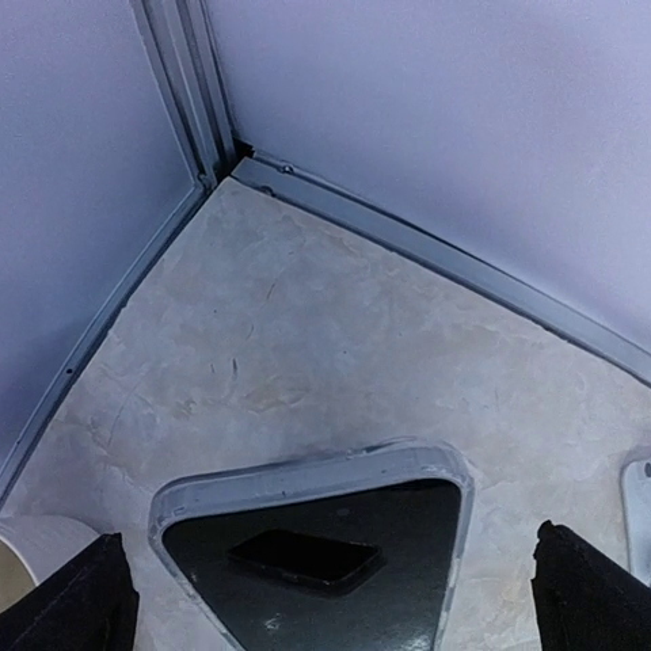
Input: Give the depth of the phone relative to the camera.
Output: around 10.5 cm
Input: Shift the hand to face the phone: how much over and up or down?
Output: left by 0.0 cm, down by 1.0 cm
